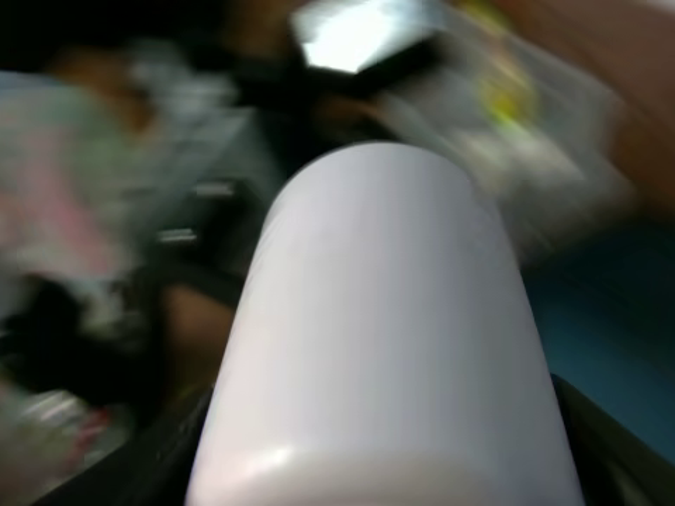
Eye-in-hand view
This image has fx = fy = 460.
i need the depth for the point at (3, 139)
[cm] around 85.9 cm
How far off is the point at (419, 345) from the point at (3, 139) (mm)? around 1022 mm
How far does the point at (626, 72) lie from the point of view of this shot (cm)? around 49.0 cm
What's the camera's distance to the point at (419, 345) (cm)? around 6.9 cm
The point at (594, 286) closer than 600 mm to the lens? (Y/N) Y
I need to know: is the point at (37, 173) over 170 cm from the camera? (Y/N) N
